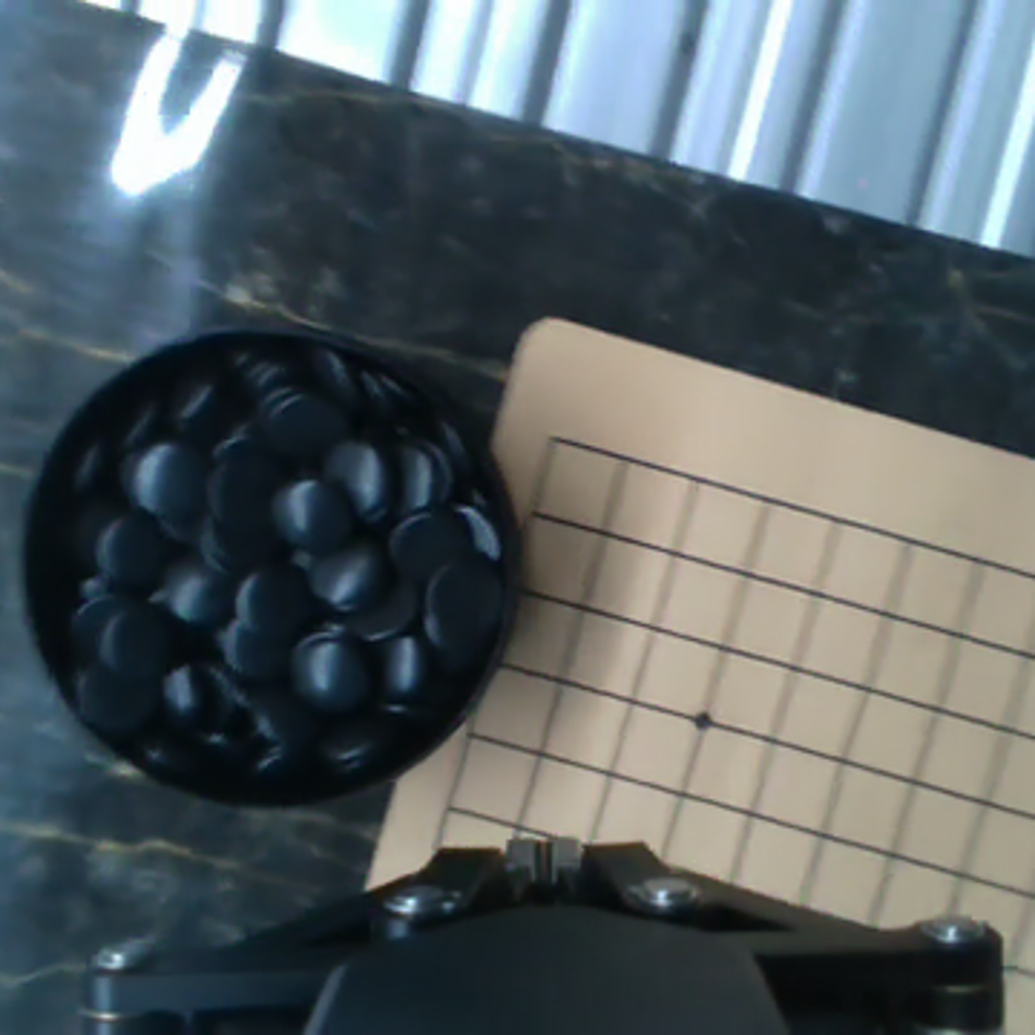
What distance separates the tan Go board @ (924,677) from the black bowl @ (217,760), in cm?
Around 21.2 cm.
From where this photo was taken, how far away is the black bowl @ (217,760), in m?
Around 0.354 m.
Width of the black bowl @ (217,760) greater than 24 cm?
No.
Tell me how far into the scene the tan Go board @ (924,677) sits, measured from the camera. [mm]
Around 401 mm.
